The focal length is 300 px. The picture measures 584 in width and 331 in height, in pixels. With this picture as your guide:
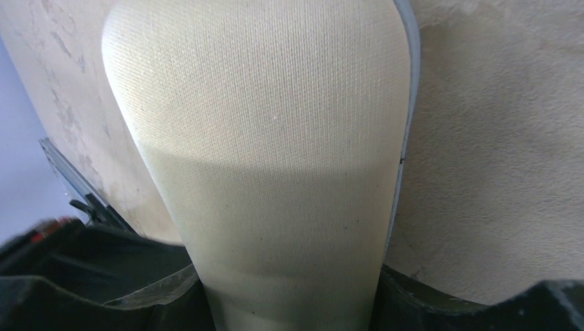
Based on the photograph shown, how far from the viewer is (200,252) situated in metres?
0.08

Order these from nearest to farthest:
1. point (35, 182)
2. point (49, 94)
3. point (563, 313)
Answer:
point (563, 313), point (49, 94), point (35, 182)

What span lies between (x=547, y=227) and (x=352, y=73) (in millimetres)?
84

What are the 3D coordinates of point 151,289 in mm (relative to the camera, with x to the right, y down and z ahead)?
(-41, 34, 84)

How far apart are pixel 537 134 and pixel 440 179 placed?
0.03 metres

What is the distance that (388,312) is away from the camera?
8.5cm

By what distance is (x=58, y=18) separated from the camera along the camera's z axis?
27.4 cm

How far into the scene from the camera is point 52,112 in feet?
1.51

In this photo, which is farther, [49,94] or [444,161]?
[49,94]

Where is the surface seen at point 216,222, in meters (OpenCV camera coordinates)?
(-0.019, 0.012, 0.071)

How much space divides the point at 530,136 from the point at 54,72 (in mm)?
473

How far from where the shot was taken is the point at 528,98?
0.08 metres

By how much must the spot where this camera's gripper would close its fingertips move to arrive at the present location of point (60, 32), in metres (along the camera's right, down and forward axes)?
(-0.229, -0.170, 0.143)

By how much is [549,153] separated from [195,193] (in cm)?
9.5

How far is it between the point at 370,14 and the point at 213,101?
0.104 feet

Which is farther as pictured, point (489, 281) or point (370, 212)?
point (489, 281)

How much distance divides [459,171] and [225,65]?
85 mm

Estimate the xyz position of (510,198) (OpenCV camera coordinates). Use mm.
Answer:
(67, 9, 94)

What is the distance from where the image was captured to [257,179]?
6.3 centimetres

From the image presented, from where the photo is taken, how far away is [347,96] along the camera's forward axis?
2.15 inches

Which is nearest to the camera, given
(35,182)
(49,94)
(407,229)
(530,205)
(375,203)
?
(375,203)

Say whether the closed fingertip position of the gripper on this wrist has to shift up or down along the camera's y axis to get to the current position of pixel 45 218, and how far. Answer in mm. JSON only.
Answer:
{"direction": "down", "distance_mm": 73}

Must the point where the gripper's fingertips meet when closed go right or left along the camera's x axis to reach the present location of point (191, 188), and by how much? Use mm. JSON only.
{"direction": "left", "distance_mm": 22}

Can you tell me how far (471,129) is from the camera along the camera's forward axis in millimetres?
92

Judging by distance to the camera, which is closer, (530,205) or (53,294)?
(53,294)

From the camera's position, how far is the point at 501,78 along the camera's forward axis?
0.269 feet

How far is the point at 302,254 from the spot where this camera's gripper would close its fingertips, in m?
0.07
